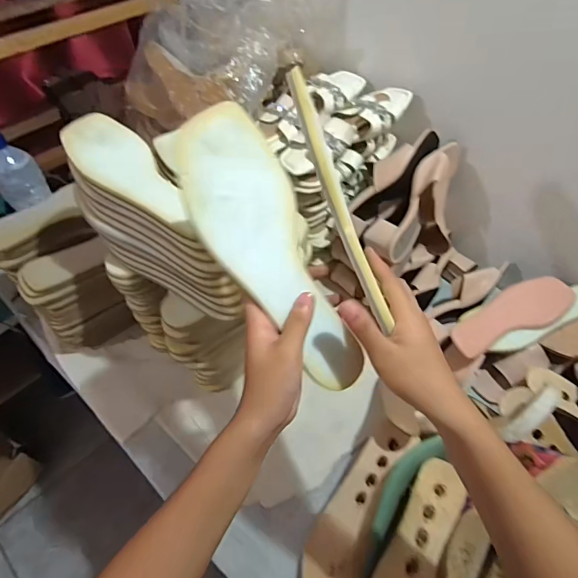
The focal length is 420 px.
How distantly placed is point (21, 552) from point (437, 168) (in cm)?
143.6

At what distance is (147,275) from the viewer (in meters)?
0.541

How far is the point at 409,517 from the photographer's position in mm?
500

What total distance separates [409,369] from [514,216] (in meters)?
0.550

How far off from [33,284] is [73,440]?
95.7 cm

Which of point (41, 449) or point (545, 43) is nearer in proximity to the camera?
point (545, 43)

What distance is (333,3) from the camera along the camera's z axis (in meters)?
0.745

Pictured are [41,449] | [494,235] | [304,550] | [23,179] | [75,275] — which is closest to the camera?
[304,550]

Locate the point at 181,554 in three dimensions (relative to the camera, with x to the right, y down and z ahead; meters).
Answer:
(-0.077, 0.197, 0.323)

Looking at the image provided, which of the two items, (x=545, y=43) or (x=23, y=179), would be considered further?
(x=23, y=179)

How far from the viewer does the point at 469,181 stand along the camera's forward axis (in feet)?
2.428

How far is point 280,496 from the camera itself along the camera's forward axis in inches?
23.50

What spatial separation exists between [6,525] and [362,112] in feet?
4.647

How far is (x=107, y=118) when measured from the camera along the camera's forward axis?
522 millimetres

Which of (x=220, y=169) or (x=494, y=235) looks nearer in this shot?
(x=220, y=169)

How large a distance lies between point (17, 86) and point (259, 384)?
1.094 m

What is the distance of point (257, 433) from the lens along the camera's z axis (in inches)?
12.97

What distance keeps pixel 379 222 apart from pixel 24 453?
3.891ft

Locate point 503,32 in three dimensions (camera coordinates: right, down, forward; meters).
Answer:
(0.324, -0.385, 0.599)

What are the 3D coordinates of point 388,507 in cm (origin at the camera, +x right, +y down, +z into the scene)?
(12.9, 27.5, 52.6)

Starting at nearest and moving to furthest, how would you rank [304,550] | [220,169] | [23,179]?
[220,169] → [304,550] → [23,179]

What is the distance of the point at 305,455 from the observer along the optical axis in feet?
2.076

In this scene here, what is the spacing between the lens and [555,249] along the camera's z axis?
0.701 m
